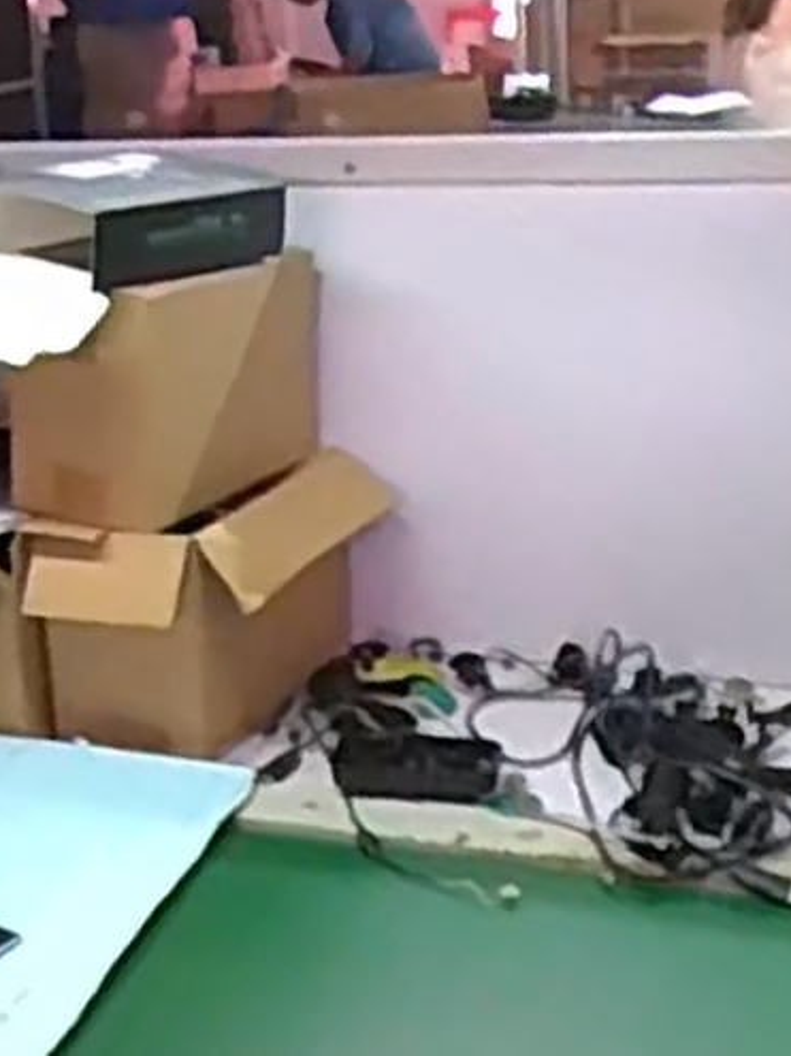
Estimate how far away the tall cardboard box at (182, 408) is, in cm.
119.8
